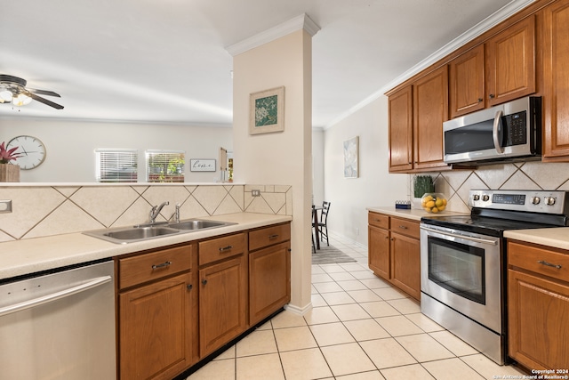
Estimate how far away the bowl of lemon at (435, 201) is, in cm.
277.9
